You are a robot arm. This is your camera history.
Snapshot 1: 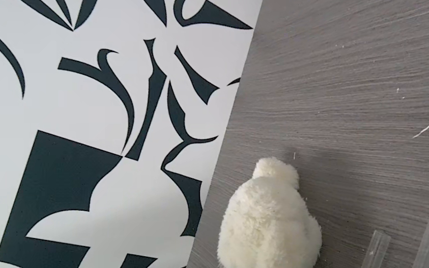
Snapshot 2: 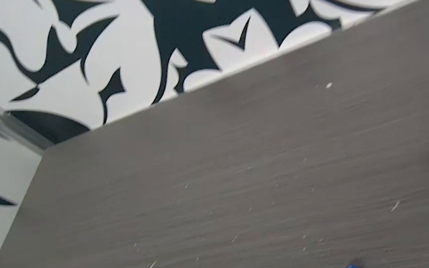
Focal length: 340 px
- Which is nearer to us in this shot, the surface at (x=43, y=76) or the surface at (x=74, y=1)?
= surface at (x=74, y=1)
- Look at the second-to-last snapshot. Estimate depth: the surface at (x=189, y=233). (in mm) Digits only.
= 718
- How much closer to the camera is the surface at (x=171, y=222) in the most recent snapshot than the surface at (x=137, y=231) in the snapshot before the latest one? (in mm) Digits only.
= 150
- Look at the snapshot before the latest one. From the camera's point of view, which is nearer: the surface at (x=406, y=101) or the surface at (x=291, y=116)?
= surface at (x=406, y=101)
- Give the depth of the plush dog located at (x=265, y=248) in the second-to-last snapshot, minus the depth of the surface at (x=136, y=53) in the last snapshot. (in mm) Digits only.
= -413
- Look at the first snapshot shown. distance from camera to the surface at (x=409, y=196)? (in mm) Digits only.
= 277
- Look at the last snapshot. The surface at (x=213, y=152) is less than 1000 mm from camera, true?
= yep
